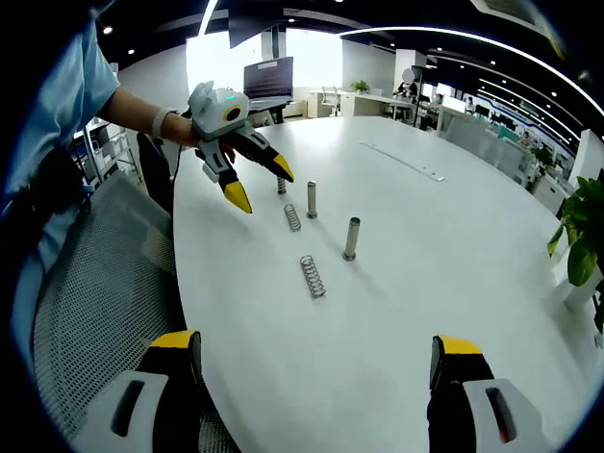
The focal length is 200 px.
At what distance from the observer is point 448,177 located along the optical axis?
0.447 m

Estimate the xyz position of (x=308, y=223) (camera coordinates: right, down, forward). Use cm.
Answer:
(0.9, -0.4, 30.8)

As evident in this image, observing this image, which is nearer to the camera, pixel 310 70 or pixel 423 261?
pixel 423 261

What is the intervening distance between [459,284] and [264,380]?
0.260 meters

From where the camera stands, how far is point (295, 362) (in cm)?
15.8

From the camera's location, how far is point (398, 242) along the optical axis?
268 millimetres

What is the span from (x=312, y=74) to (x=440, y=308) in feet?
16.202

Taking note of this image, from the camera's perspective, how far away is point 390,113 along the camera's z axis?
343.1 centimetres

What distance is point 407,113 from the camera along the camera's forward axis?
127.71 inches

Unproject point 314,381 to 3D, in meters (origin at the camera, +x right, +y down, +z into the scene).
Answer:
(0.009, 0.136, 0.142)

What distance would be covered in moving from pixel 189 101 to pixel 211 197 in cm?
21.7

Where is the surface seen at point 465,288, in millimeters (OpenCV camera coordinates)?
(218, 78, 198)

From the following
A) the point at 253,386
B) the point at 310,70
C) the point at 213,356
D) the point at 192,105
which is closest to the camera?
the point at 253,386

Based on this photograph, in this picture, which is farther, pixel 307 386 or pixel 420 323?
pixel 420 323

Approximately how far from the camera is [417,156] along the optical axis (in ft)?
1.817

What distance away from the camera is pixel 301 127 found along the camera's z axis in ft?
2.623

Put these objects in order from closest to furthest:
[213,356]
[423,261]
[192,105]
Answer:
1. [213,356]
2. [192,105]
3. [423,261]

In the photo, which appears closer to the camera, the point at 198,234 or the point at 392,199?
the point at 198,234

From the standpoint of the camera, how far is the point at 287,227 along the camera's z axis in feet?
0.993

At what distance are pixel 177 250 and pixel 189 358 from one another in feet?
0.827

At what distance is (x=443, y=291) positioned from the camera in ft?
0.656

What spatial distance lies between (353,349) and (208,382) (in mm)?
146

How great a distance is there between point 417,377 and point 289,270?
0.189m
